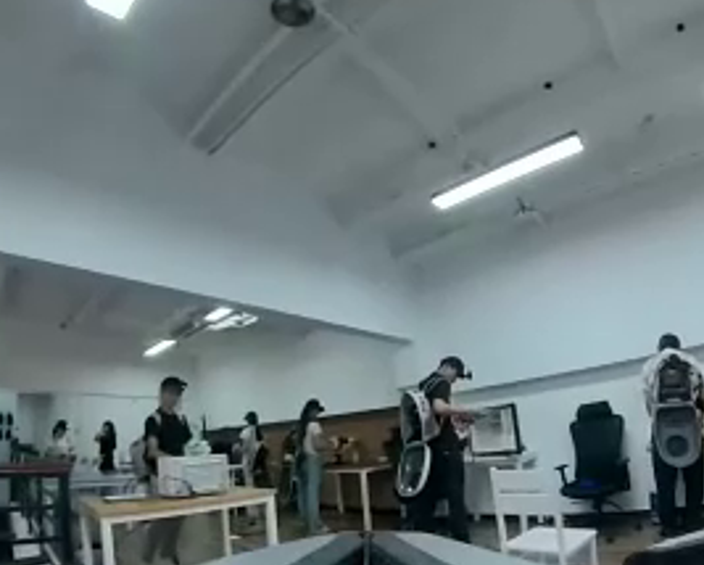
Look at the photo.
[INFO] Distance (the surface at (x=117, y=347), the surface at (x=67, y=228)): 3.85 m
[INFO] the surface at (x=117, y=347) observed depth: 5.23 m
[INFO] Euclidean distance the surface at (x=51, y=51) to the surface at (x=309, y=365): 4.69 m
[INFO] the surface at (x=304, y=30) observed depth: 2.23 m
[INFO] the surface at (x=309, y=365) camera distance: 5.64 m
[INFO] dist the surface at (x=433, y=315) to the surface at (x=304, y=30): 3.13 m
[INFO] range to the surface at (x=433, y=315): 4.42 m
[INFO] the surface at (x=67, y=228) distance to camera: 2.03 m
